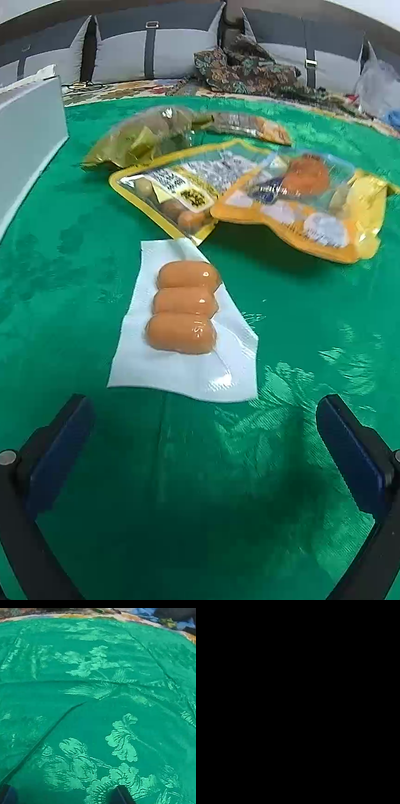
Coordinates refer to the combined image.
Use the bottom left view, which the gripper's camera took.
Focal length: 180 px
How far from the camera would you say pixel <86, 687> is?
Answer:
21.0 cm.
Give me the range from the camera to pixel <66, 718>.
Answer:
16.7 cm.
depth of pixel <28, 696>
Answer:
18.5 cm.
